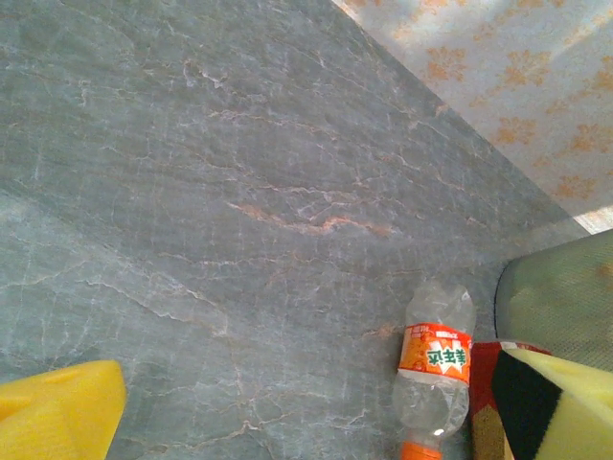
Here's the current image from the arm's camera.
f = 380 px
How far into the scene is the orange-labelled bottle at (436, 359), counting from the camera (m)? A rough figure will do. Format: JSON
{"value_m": 0.31}

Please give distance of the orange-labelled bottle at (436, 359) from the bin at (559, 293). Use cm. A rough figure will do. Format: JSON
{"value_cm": 18}

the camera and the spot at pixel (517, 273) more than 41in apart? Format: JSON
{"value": false}

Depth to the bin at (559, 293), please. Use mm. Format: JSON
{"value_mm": 387}

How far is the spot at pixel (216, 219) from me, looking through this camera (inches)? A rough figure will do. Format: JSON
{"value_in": 12}

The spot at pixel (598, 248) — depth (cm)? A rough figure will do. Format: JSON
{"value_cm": 38}

